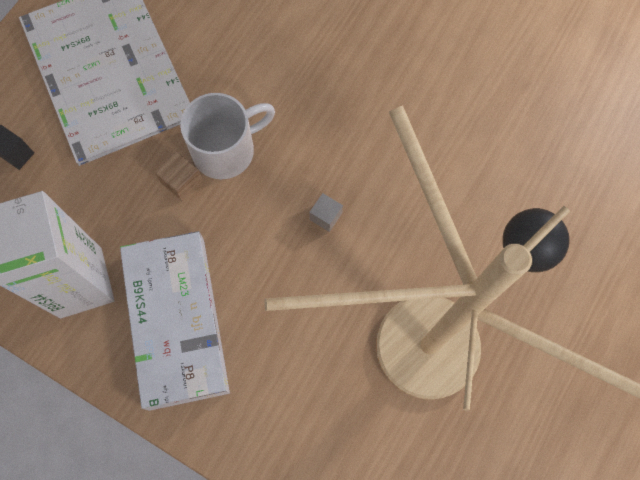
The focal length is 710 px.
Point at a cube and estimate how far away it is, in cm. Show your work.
Position in the image: (179, 176)
Endpoints: (165, 162), (193, 189)
Apparent size = √((193 - 165)² + (189 - 162)²) = 39 px
True size ≈ 4.7 cm
Depth = focal length · true size / apparent size = 710 · 4.7 / 39 = 85.6 cm
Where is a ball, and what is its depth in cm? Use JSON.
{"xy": [547, 246], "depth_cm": 59.4}
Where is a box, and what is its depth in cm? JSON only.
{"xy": [50, 258], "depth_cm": 65.3}
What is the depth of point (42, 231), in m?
0.661
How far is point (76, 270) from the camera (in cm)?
70.6
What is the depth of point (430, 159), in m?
0.896
